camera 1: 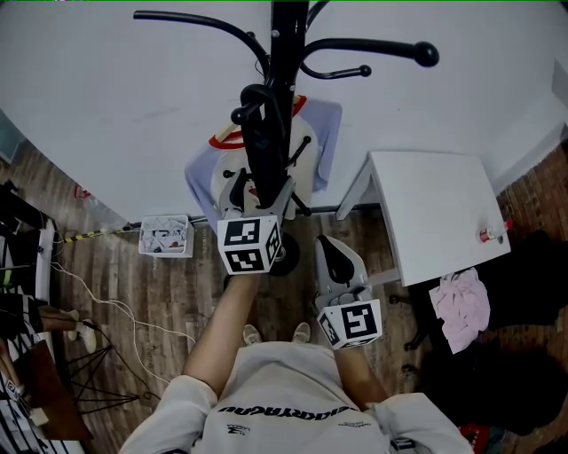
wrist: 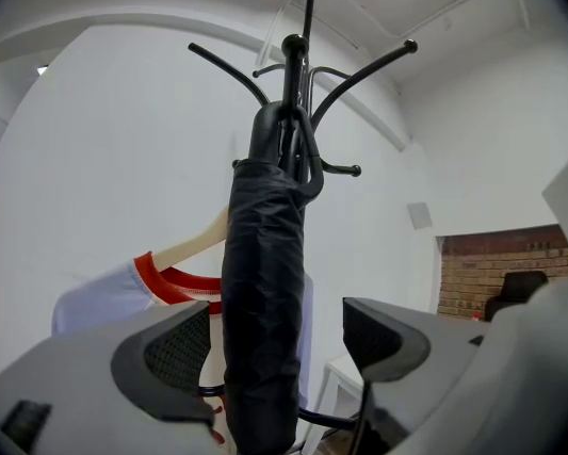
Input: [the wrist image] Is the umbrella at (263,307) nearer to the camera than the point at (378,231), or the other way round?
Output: the umbrella at (263,307)
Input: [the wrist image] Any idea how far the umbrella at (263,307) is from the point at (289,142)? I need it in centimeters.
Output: 14.2 centimeters
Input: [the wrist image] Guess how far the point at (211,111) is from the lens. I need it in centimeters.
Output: 44.6 centimeters
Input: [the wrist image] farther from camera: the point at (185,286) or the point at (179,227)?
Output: the point at (179,227)
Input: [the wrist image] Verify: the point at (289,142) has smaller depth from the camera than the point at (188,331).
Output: no
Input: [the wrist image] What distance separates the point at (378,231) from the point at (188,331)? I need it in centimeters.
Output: 94.4 centimeters
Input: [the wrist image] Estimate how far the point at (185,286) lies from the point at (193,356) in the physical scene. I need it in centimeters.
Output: 10.4 centimeters
